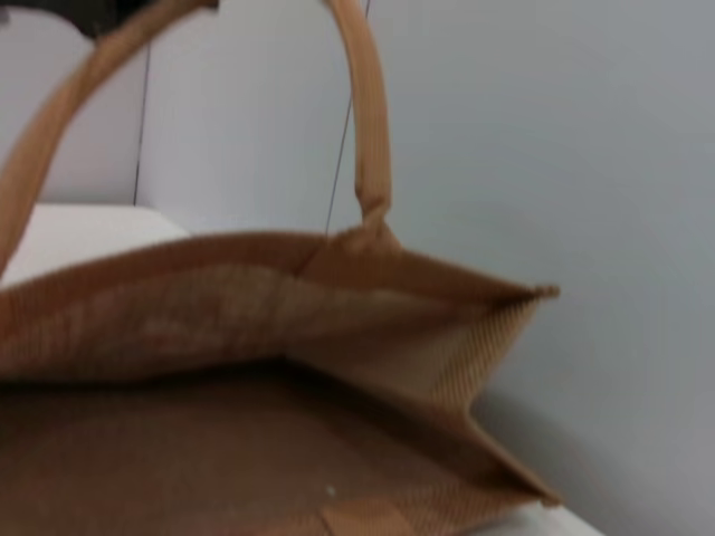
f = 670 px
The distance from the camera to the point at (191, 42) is 803mm.
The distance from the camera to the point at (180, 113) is 838mm.
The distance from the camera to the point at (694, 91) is 364mm.
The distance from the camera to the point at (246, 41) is 709mm.
